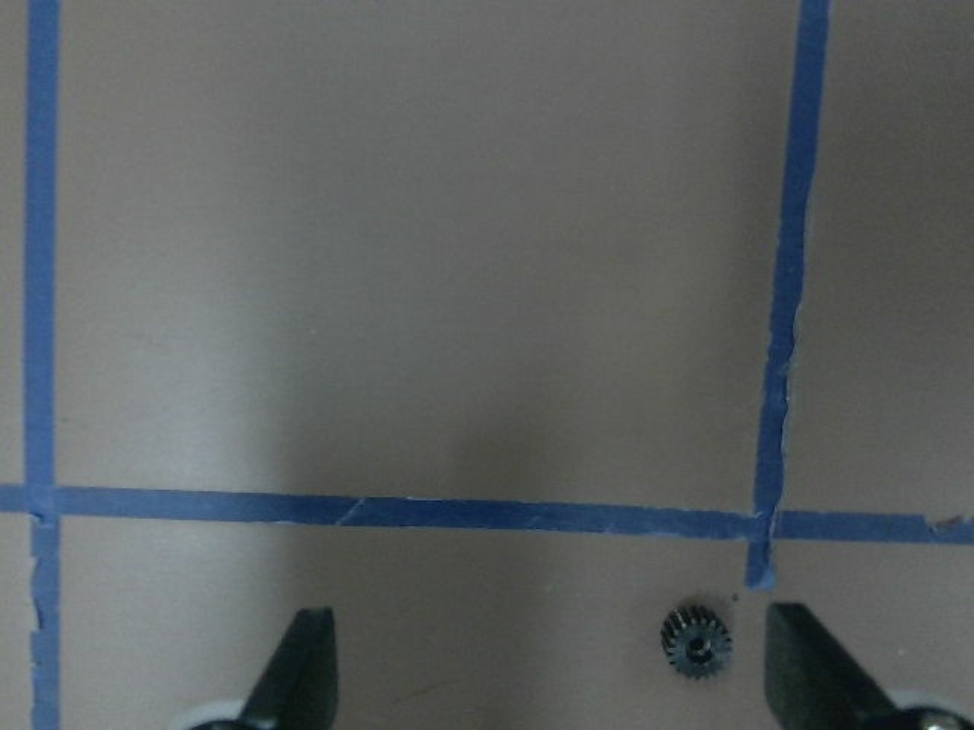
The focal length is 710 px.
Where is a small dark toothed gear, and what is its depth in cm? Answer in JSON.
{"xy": [694, 634], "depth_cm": 23.8}
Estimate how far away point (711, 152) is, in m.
0.229
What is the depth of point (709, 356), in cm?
23.5
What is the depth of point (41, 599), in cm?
24.1
